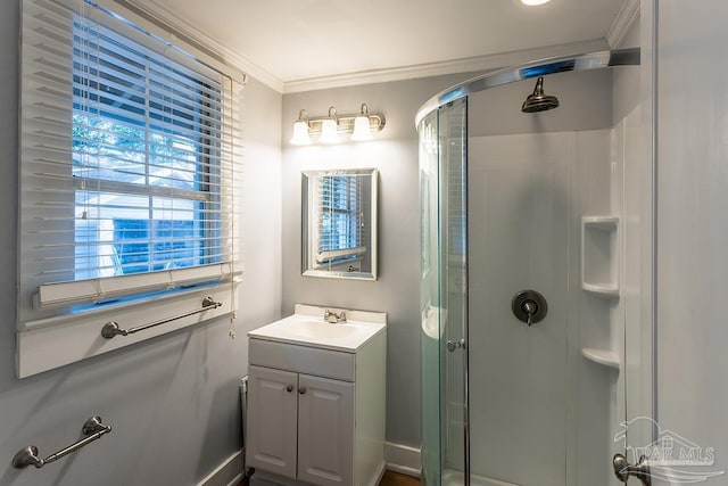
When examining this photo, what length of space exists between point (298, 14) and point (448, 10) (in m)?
0.65

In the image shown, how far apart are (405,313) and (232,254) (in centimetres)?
105

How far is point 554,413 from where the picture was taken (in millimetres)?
1876

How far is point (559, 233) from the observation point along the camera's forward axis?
73.2 inches

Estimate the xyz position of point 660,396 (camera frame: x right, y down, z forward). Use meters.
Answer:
(0.54, 0.28, 0.66)

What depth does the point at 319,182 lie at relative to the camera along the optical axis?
2367mm

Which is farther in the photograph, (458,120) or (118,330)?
(458,120)

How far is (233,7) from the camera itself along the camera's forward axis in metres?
1.55

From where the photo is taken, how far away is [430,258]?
1.78 metres

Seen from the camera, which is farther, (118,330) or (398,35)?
(398,35)

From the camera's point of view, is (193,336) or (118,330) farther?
(193,336)

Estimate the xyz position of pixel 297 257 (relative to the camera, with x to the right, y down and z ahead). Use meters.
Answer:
(-0.45, 0.10, 2.44)

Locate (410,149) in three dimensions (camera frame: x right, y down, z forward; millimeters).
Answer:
(273, -553, 2162)

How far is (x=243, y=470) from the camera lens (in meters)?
2.10

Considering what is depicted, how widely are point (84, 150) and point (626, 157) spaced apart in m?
2.16

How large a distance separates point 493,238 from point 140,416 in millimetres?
1854

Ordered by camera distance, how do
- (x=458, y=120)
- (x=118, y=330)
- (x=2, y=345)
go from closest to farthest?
1. (x=2, y=345)
2. (x=118, y=330)
3. (x=458, y=120)

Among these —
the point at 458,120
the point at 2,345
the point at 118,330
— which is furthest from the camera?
the point at 458,120

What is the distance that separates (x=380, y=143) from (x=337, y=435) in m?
1.62

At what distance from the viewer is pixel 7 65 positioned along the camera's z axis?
109cm

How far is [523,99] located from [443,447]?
1799 millimetres

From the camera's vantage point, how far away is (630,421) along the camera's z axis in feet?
5.03

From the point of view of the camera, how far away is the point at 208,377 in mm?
1896
